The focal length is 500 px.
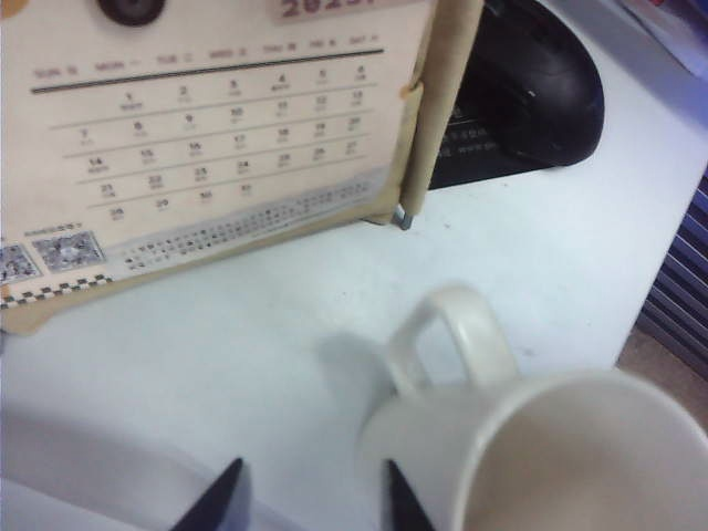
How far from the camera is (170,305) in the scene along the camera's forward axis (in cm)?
21.9

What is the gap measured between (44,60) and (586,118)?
24.8 cm

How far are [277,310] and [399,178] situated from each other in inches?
3.22

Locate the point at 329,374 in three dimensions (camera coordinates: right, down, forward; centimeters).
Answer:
(-1.6, 4.9, 23.0)

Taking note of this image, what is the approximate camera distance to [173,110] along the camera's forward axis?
0.472 ft

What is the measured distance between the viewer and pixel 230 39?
0.439 feet

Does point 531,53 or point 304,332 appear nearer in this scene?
point 304,332

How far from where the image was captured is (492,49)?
0.851ft

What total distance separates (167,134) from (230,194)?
33mm

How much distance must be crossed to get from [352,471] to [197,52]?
17.7cm

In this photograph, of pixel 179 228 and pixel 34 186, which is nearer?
pixel 34 186

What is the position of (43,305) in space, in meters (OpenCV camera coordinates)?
(-0.120, 0.015, 0.189)

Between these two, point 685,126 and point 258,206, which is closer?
point 258,206

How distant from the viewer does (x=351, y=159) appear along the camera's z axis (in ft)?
0.617

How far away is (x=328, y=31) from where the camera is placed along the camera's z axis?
0.471ft

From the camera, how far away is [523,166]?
27.9 cm

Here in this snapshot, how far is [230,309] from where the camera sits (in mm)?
225

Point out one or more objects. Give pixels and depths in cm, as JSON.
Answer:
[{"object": "desk calendar", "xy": [200, 145], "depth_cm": 15.7}]
